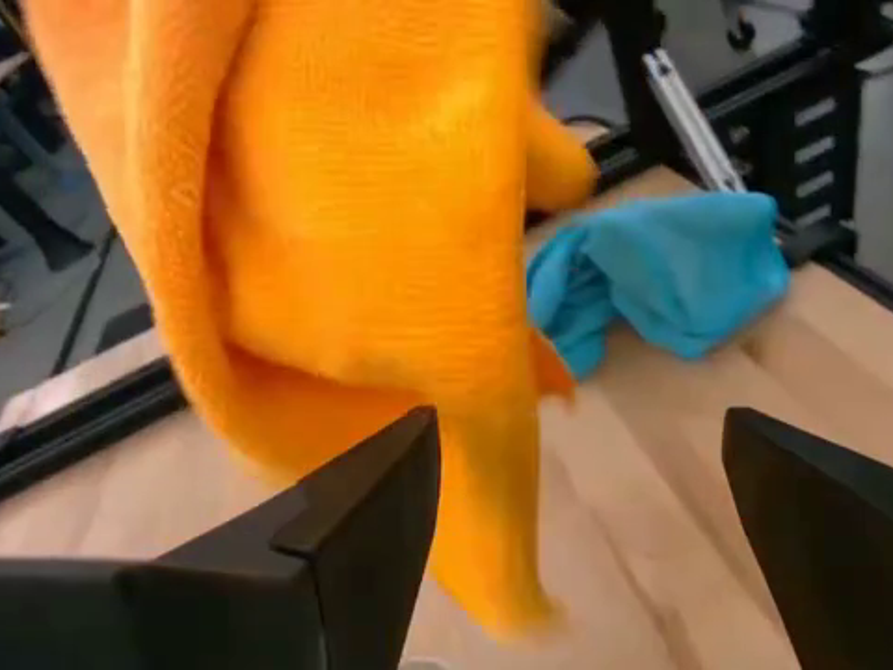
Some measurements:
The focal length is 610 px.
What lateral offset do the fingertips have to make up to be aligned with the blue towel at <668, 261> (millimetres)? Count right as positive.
82
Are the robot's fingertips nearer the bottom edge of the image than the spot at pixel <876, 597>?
no
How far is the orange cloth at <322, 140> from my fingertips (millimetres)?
79
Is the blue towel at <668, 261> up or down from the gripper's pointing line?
down
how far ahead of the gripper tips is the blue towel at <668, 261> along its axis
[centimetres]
30.5
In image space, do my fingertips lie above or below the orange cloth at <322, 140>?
below
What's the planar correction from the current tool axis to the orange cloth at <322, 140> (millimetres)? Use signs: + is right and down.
(-52, -52)
